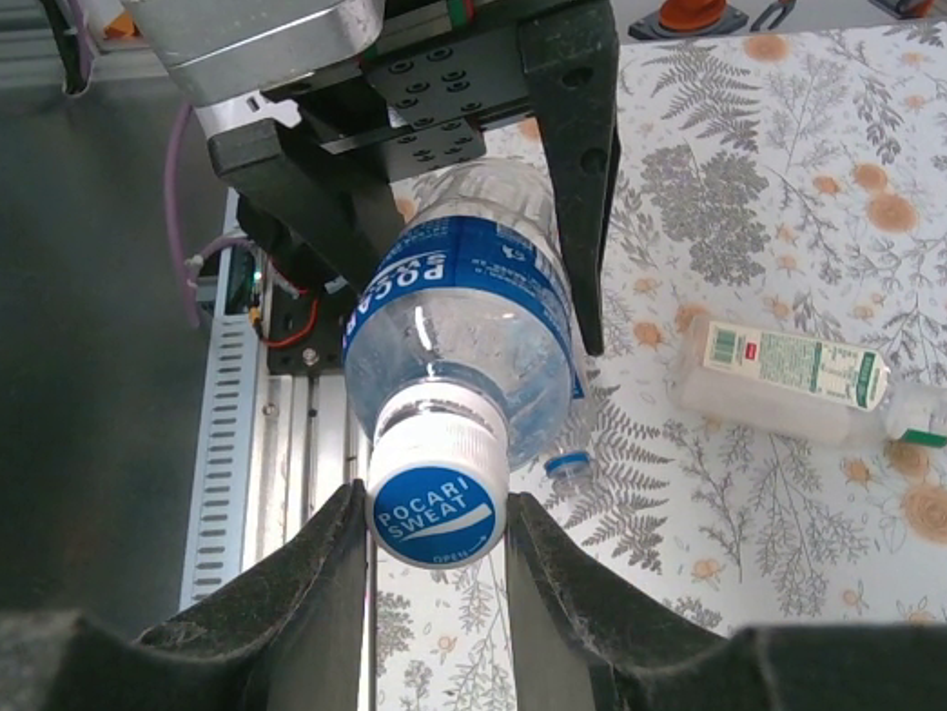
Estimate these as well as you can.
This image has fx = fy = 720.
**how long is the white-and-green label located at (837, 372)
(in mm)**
close to 117 millimetres

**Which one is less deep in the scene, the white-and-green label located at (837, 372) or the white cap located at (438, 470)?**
The white cap.

